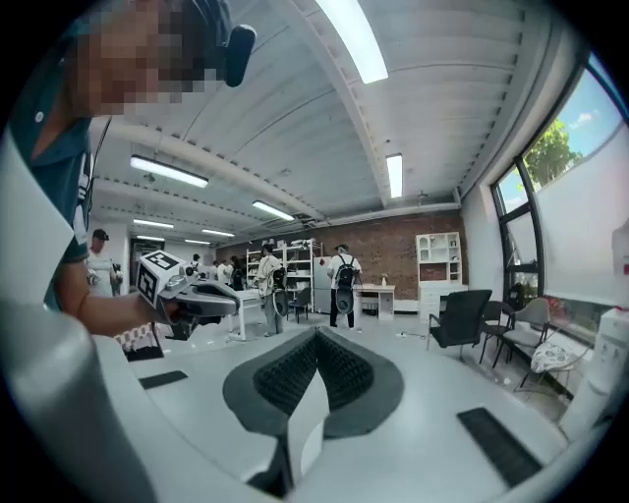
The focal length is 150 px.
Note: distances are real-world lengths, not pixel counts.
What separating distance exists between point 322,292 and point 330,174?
11.255 ft

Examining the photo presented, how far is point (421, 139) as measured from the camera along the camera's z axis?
5.950ft

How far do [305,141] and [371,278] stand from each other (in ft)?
14.02

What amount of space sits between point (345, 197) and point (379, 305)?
3329 mm

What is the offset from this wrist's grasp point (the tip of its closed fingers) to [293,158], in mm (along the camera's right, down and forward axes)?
(-413, -1901, 2440)

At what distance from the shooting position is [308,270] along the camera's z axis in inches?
203.83

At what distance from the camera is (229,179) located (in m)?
3.02

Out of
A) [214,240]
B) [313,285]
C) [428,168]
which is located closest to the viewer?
[428,168]

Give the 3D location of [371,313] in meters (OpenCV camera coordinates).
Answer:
(1.809, 1.912, 4.504)

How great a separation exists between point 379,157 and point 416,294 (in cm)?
392.3

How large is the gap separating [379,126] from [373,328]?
4.09 metres

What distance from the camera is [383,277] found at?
4.51 m

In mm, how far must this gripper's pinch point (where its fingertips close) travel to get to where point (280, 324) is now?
3396

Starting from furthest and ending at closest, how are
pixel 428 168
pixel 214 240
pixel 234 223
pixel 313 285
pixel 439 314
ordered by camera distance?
pixel 214 240
pixel 234 223
pixel 313 285
pixel 439 314
pixel 428 168

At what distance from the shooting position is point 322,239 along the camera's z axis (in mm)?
5725

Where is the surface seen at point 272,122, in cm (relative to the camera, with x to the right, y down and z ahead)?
(-61.6, -192.6, 169.3)

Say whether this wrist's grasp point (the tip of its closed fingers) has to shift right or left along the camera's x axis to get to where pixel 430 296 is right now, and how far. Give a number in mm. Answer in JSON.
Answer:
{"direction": "right", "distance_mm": 2946}

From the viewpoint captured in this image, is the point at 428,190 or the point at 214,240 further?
the point at 214,240

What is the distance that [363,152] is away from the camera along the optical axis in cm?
235.9

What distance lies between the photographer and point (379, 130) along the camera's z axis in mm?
1804

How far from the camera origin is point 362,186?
3.54 meters

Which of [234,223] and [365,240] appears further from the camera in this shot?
[234,223]

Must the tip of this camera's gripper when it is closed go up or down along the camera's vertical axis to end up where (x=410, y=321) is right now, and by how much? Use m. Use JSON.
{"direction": "down", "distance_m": 1.728}

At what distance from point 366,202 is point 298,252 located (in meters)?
3.20

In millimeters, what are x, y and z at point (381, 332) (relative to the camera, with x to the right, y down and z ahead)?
(1525, 1778, 3037)

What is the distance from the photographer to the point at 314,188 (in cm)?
367.2

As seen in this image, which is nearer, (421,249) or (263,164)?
(263,164)
